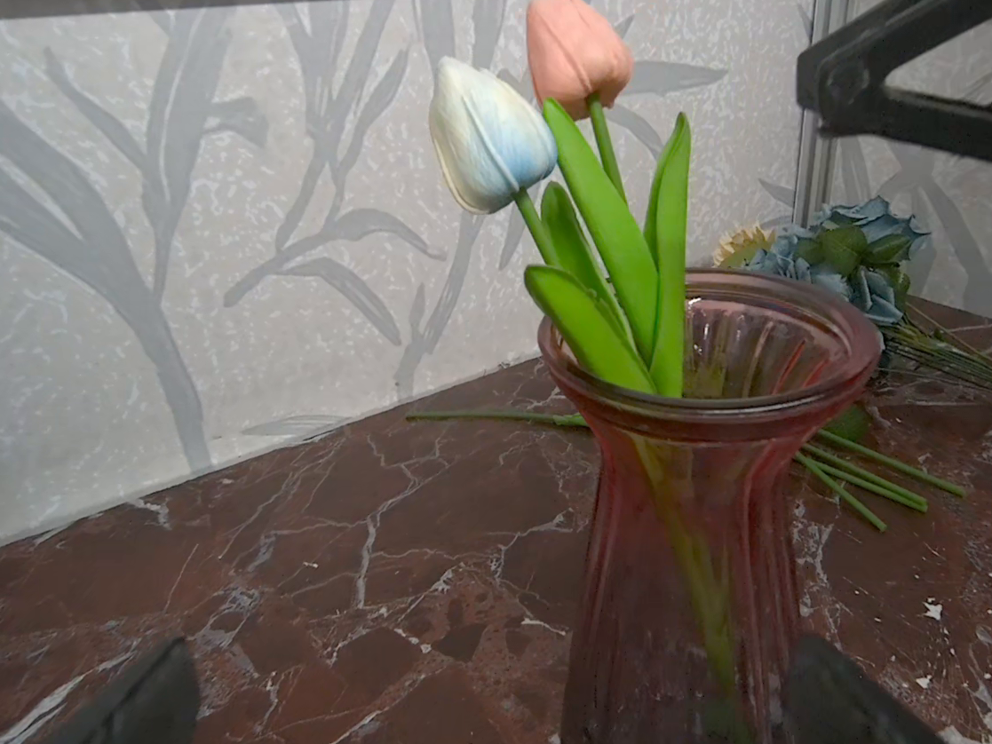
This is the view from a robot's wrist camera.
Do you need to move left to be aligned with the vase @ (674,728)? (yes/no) no
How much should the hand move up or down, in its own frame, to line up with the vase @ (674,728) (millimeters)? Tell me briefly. Move the gripper 124 millimeters down.
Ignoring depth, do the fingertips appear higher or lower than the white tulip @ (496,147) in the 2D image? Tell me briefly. The fingertips are lower in the 2D image.
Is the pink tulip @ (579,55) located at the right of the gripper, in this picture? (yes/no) yes
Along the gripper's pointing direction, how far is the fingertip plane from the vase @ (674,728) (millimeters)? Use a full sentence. The remaining forward travel before the fingers are even with the vase @ (674,728) is 65 millimeters.
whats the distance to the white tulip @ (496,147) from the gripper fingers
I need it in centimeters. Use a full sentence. Distance from the claw tips to the white tulip @ (496,147) is estimated at 12.6 centimeters.
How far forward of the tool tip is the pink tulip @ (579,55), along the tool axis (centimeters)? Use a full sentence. To be level with the pink tulip @ (579,55), the gripper must still advance 14.7 centimeters.
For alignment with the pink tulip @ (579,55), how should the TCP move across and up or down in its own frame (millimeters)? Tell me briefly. It's 29 millimeters right and 75 millimeters up.
